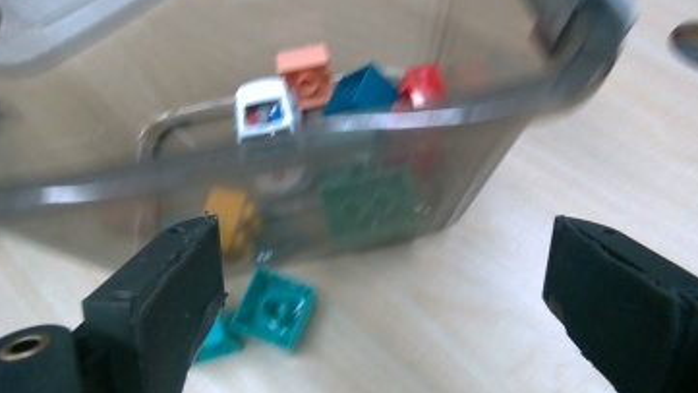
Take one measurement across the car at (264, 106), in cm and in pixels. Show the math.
Actual size ≈ 3.3 cm
Edges: (234, 114), (293, 100)
Size in pixels = √((293 - 234)² + (114 - 100)²) = 61 px
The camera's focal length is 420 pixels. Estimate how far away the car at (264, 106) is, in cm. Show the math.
Depth = focal length × actual size / size in pixels = 420 × 3.3 / 61 = 22.7 cm
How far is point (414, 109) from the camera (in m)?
0.12
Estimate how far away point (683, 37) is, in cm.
30.9
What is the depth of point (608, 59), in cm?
12.2
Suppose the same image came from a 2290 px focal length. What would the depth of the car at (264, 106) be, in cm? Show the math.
Depth = focal length × actual size / size in pixels = 2290 × 3.3 / 61 = 123.9 cm
